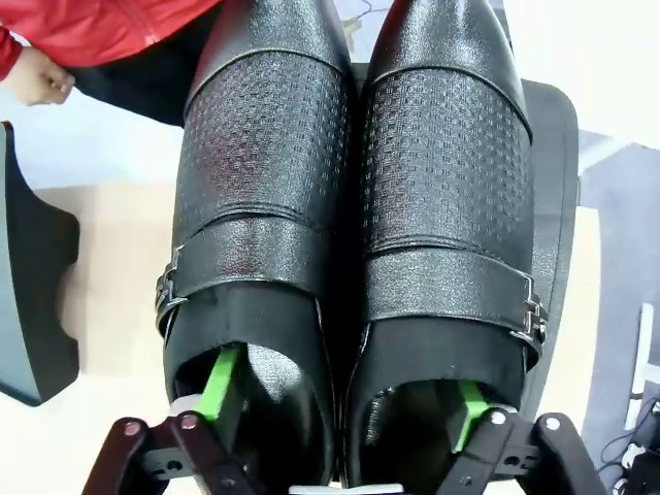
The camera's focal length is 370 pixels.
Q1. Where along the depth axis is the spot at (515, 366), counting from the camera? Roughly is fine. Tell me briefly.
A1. 9 cm or so.

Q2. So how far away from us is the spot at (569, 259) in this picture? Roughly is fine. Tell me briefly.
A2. Close to 18 cm.

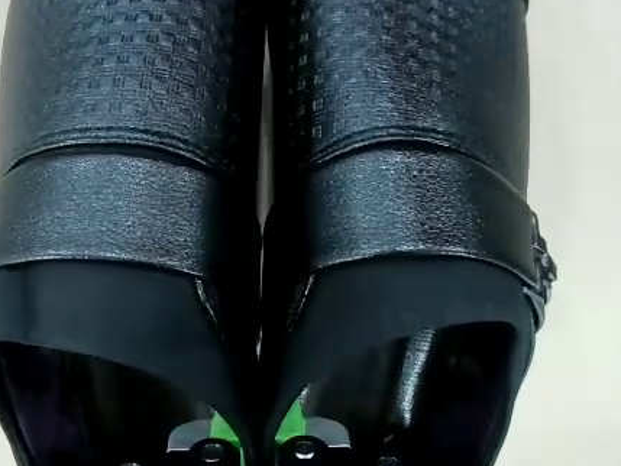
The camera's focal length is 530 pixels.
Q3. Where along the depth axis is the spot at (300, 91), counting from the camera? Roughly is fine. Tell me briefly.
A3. 12 cm or so.

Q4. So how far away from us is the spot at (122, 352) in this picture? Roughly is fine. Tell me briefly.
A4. Close to 9 cm.

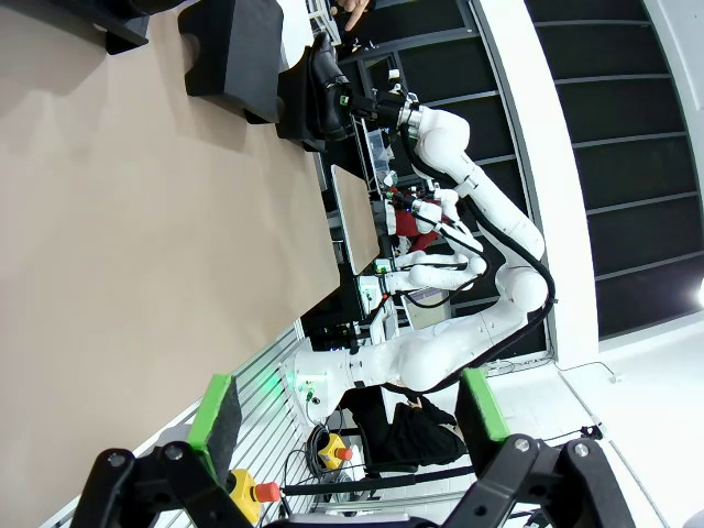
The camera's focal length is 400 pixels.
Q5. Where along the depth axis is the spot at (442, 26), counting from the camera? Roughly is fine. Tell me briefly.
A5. 418 cm or so.

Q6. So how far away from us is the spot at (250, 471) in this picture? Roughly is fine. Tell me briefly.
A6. Close to 73 cm.

